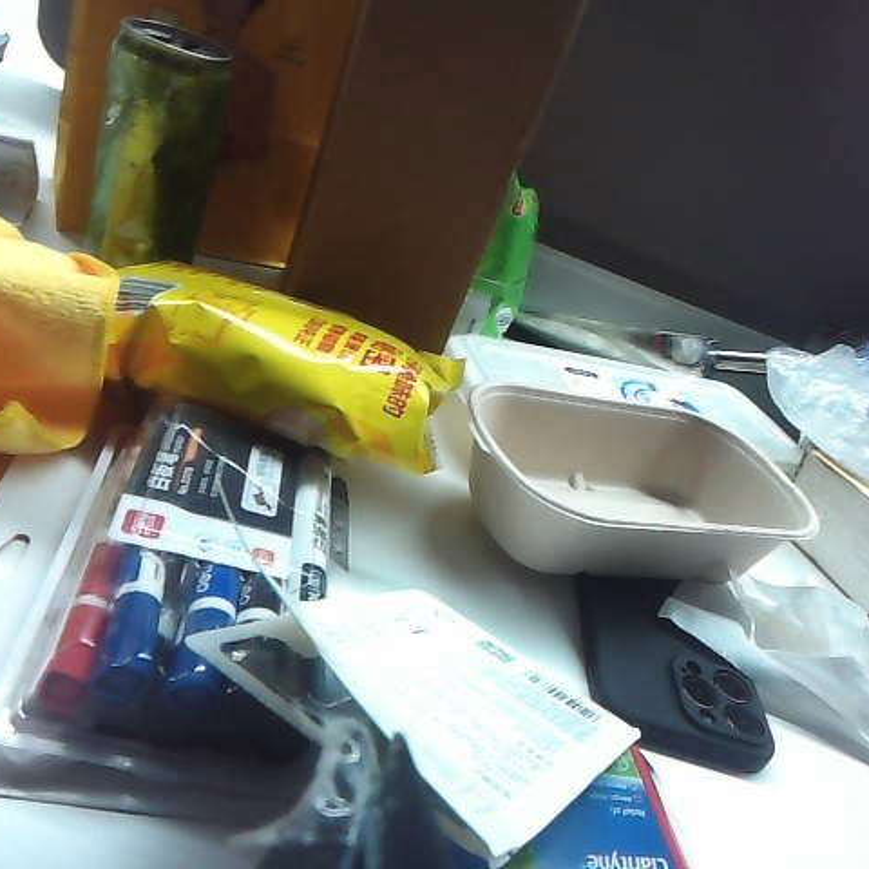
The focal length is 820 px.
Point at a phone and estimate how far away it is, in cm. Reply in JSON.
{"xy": [694, 706], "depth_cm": 34.0}
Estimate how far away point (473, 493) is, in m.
0.40
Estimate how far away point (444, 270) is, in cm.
43.0
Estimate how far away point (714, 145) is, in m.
0.65
